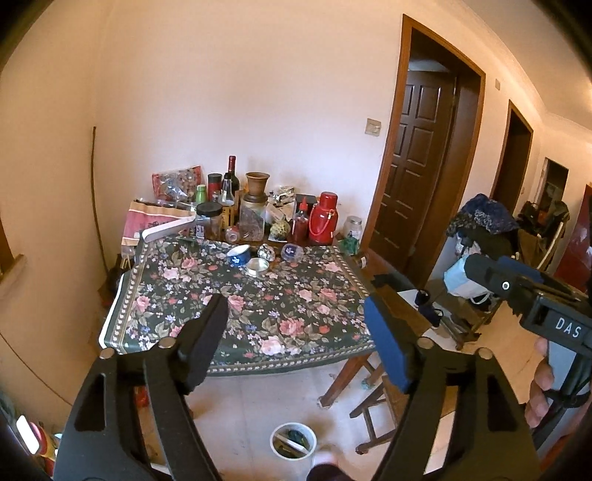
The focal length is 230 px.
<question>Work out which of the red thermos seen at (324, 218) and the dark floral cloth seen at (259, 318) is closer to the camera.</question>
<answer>The dark floral cloth</answer>
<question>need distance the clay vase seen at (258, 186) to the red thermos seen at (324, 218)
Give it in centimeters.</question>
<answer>26.5 centimeters</answer>
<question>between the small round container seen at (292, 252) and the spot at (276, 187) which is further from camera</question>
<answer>The spot at (276, 187)</answer>
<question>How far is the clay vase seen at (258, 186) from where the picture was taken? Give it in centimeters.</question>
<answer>76.6 centimeters</answer>
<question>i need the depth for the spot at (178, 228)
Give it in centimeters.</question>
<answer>69.1 centimeters</answer>
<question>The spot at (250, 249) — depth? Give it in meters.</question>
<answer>0.745 meters</answer>
